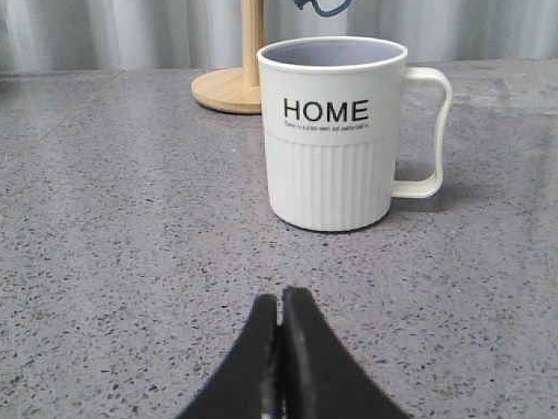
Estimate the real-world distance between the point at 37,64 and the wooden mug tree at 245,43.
About 32.2 cm, straight-line.
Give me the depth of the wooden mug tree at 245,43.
I'd estimate 52.2 cm.
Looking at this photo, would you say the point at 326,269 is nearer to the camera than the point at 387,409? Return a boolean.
false
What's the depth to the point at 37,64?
Its depth is about 68.7 cm.
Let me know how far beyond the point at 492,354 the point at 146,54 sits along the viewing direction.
46.7 cm more distance.
